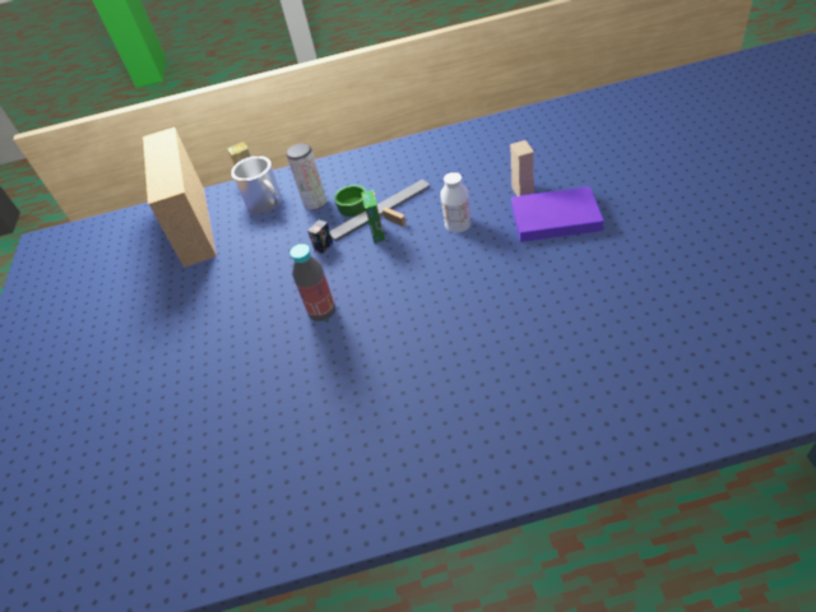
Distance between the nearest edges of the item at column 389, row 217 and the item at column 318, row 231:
12 cm
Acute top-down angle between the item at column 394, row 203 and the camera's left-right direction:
36°
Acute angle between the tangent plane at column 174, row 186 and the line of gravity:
90°
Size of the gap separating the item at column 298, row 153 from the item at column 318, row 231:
10 cm
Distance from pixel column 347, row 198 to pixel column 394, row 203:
11 cm
